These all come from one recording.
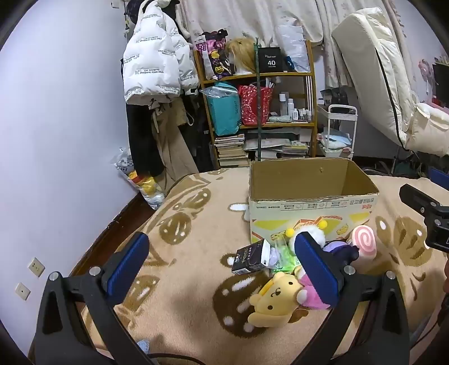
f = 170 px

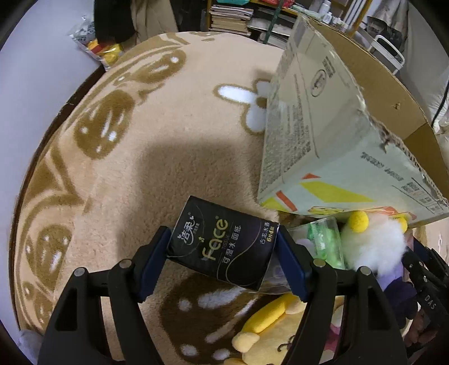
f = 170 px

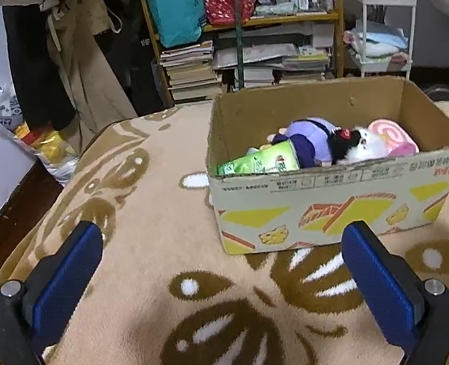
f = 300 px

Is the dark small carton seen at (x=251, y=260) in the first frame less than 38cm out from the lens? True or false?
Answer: true
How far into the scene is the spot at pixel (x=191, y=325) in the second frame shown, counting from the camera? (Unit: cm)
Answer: 10.8cm
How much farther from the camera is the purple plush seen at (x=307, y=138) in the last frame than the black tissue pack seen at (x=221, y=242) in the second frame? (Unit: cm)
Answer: 20.5cm
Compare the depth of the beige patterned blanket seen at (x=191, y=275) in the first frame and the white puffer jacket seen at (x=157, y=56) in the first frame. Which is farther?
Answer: the white puffer jacket
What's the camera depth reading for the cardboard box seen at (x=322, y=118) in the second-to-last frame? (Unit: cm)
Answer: 5.9cm
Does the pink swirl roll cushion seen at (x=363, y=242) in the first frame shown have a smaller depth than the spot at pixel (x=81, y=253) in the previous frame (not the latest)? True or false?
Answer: false
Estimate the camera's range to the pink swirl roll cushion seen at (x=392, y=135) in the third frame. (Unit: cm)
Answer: 31.5cm
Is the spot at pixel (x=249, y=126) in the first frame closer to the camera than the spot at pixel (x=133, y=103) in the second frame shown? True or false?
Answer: false
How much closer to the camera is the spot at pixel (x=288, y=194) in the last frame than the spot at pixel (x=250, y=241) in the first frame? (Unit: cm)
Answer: 8.9cm
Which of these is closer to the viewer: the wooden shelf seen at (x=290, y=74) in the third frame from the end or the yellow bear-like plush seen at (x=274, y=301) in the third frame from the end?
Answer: the yellow bear-like plush
